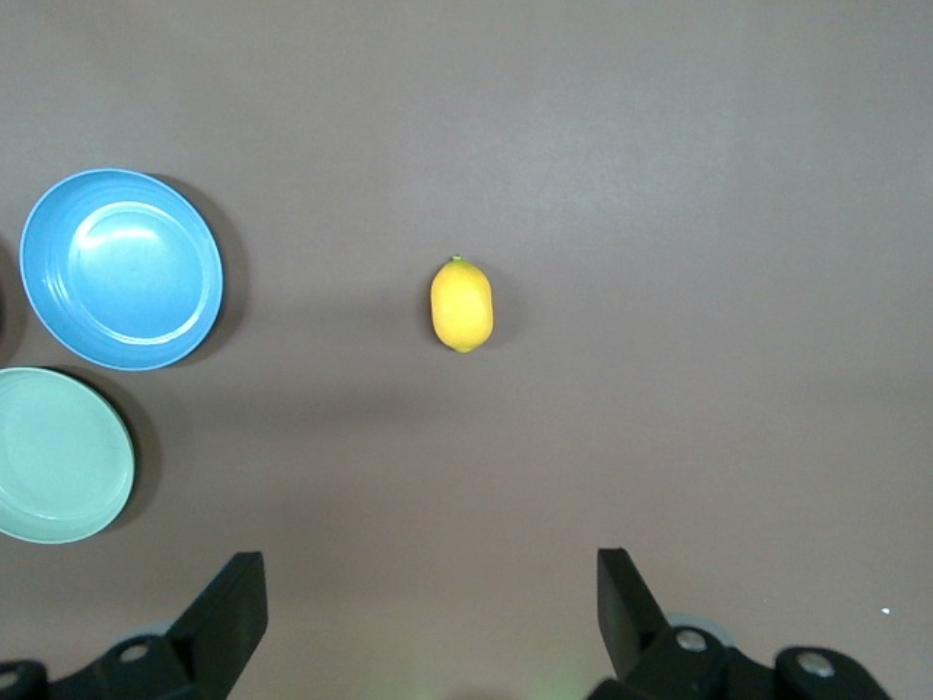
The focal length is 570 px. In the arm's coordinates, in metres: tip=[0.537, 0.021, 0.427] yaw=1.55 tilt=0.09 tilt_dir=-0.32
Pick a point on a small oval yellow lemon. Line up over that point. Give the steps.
Small oval yellow lemon: pixel (461, 292)
Where the gripper would land: (464, 337)
Gap right in the image ≈ -0.003 m
Gap up in the image ≈ 0.042 m
Image right, in the arm's axes = (cos(yaw), sin(yaw)) = (cos(1.55), sin(1.55)) = (0.021, 1.000)
Image up, in the arm's axes = (-sin(yaw), cos(yaw)) = (-1.000, 0.021)
Move = gap right × image right + gap up × image up = -0.003 × (0.021, 1.000) + 0.042 × (-1.000, 0.021) = (-0.042, -0.002) m
Goal = tip + move = (0.537, 0.021) + (-0.042, -0.002) = (0.495, 0.019) m
Length of the move = √((-0.042)² + (-0.002)²) = 0.042 m
Lined up to begin with (within 0.02 m)? 0.042 ≥ 0.02, so no
